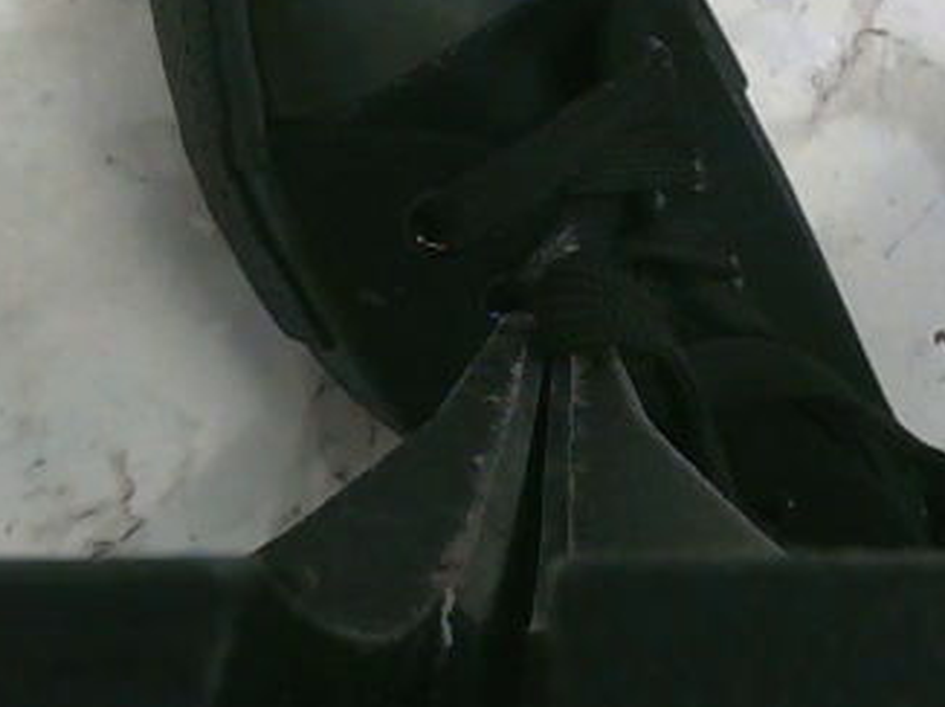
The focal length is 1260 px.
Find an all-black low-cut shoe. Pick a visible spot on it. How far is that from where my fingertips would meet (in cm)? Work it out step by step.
Where the fingertips would meet: at (553, 344), depth ≈ 14.9 cm
All-black low-cut shoe: at (479, 149), depth ≈ 17.3 cm
Ahead = object depth - fingertip depth = 17.3 - 14.9 = 2.4 cm
Right of the fingertips ≈ -1.1 cm
Down from the fingertips ≈ -2.4 cm
Straight-line distance = √(ahead² + right² + down²) = √(2.4² + (-1.1)² + (-2.4)²) = 3.6 cm
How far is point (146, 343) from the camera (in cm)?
19.4
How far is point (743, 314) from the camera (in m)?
0.19
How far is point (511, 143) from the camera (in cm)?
17.5
